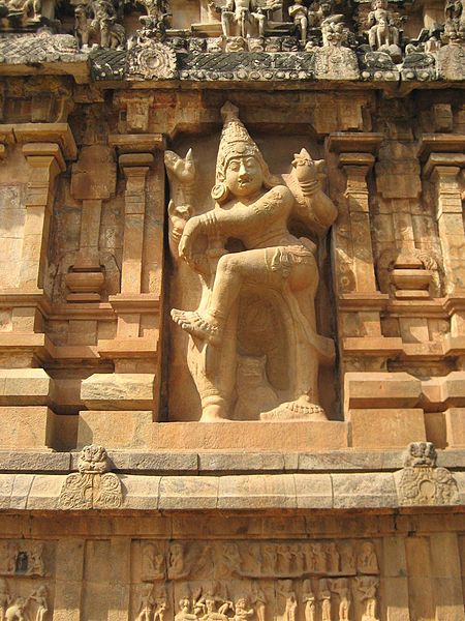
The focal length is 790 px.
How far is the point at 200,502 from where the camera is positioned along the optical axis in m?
7.25

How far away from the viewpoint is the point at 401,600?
7328 mm

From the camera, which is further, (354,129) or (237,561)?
(354,129)

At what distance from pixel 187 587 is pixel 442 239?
475cm

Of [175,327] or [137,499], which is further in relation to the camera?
[175,327]

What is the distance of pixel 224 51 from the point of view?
9.77 m

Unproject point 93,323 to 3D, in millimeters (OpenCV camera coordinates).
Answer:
(-1543, 143, 8781)

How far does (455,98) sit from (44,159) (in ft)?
16.3

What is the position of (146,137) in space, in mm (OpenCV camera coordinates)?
(-1017, -2041, 9328)

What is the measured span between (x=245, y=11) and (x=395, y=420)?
5.56 m

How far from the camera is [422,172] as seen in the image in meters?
9.57

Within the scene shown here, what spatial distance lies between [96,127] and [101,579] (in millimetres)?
5293

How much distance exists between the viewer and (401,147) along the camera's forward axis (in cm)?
966

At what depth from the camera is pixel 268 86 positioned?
928 centimetres

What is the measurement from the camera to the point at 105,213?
9328mm

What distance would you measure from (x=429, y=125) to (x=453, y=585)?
5.31m

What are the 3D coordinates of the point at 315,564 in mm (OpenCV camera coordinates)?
(787, 2400, 7484)

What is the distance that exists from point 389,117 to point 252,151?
1963 mm

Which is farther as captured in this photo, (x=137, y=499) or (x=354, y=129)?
(x=354, y=129)

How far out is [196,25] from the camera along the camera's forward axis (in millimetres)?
10492

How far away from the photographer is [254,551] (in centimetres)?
754
